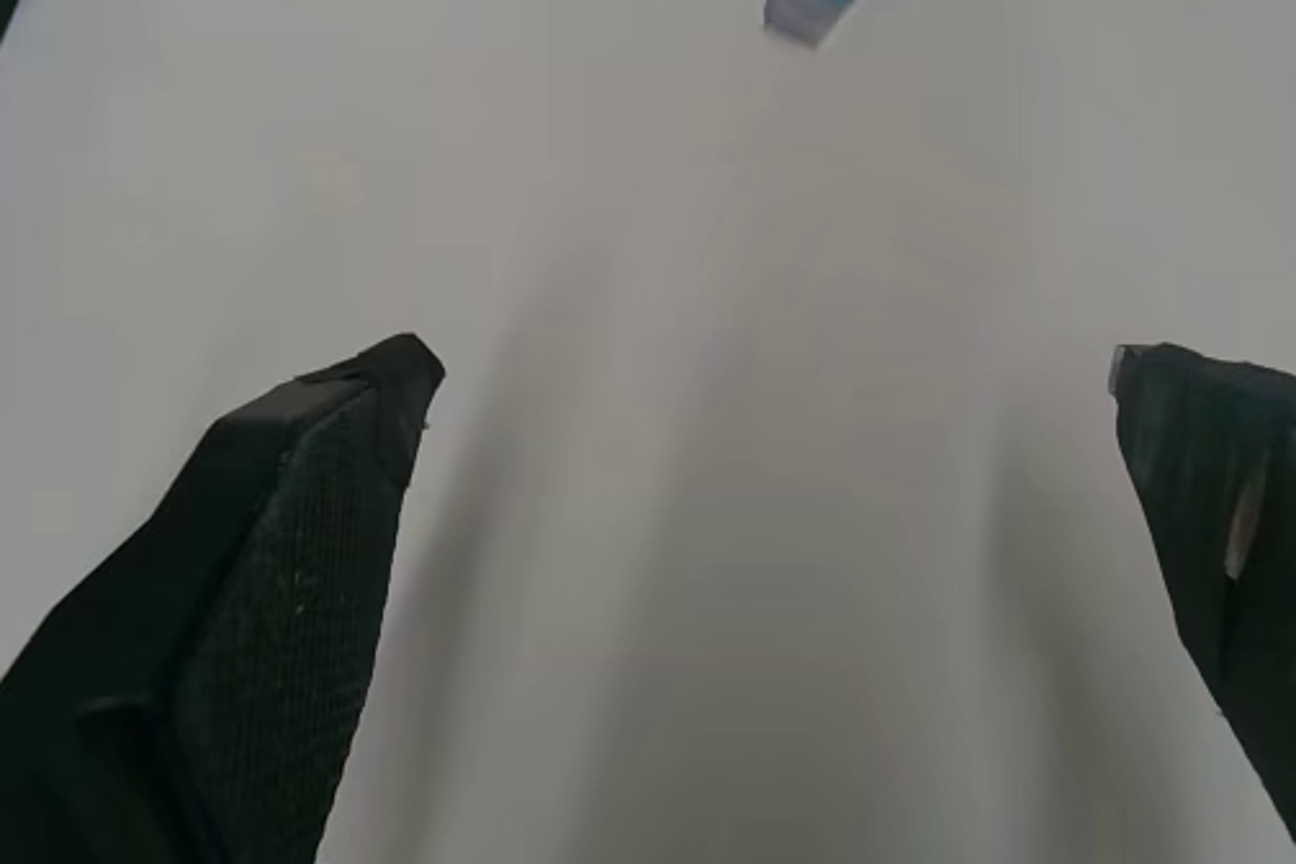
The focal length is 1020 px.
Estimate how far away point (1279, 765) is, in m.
0.074
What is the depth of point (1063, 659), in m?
0.123
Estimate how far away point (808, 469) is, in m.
0.144
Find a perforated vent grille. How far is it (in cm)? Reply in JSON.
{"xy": [273, 677], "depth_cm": 6.7}
